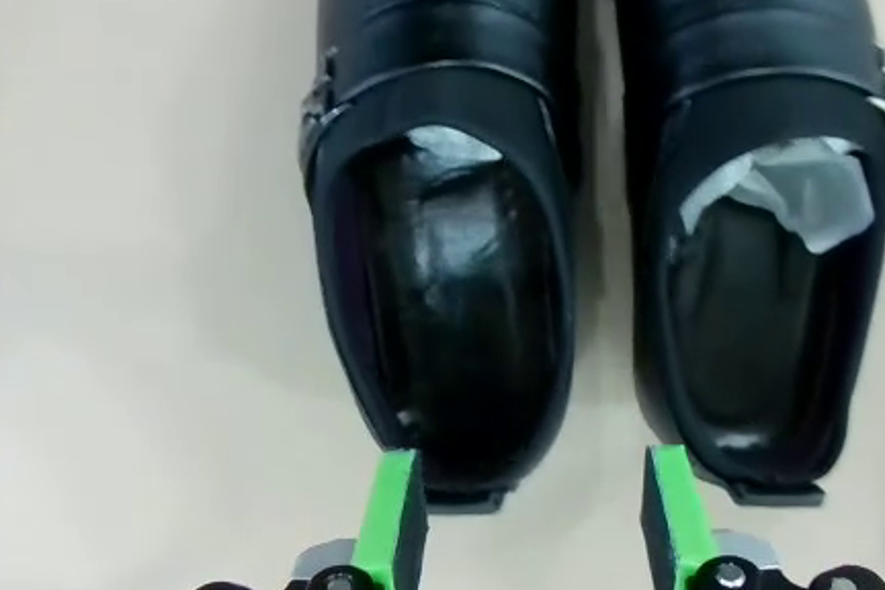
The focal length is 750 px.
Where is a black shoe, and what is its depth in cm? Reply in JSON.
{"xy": [439, 132], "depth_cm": 16.8}
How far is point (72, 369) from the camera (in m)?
0.297
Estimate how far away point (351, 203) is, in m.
0.182
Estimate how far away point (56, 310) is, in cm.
28.9
